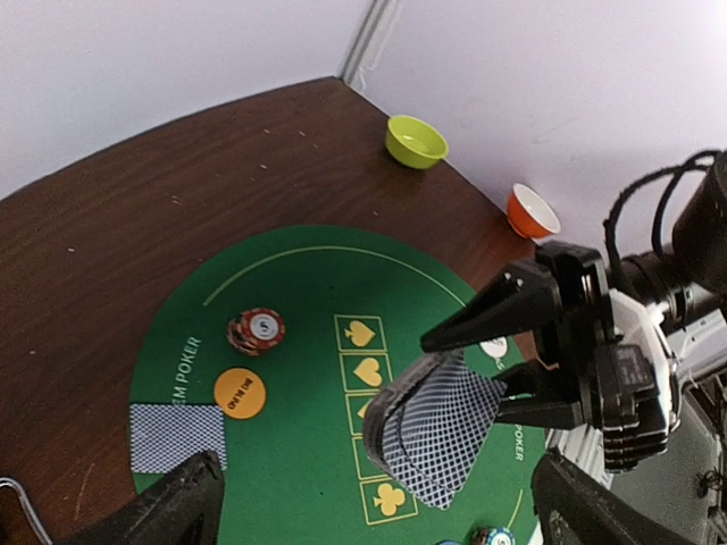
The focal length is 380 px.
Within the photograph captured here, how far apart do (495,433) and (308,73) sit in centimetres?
70.1

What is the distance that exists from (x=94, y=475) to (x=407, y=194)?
0.550 m

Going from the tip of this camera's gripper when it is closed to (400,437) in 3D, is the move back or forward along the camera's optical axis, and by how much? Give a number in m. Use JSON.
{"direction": "forward", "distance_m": 0.063}

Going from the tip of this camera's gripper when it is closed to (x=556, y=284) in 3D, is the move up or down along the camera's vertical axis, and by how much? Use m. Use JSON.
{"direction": "up", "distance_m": 0.052}

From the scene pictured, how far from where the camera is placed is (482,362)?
18.47 inches

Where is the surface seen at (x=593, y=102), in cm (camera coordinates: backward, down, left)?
(-53.0, -30.9, -37.4)

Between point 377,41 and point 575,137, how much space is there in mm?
443

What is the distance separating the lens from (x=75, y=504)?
0.216 meters

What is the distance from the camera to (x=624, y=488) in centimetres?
44.6

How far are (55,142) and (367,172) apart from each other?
0.459 metres

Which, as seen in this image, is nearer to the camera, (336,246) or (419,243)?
(336,246)

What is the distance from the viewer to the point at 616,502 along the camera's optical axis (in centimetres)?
6.1

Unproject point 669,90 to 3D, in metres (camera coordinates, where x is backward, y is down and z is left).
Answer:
(-0.438, -0.315, -0.480)

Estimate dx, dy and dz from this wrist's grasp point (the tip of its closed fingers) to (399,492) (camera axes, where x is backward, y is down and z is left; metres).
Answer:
(-0.246, 0.154, -0.024)

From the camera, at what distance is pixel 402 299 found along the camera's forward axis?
473 mm

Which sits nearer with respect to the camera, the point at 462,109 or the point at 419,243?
the point at 419,243

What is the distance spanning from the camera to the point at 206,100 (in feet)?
1.701

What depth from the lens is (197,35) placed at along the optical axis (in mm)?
410

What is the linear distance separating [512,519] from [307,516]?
238 millimetres

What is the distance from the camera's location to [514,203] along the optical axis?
629 millimetres

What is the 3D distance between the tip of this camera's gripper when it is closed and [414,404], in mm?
74

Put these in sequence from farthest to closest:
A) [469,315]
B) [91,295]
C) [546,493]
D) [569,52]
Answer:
1. [569,52]
2. [91,295]
3. [469,315]
4. [546,493]

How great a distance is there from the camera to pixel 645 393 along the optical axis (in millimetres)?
106

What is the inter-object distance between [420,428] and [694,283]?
7.23 inches

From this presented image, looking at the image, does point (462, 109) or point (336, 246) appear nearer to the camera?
point (336, 246)

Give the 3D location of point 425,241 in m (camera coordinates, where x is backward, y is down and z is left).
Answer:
(-0.550, -0.062, -0.074)

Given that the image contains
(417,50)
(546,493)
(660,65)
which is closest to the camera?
(546,493)
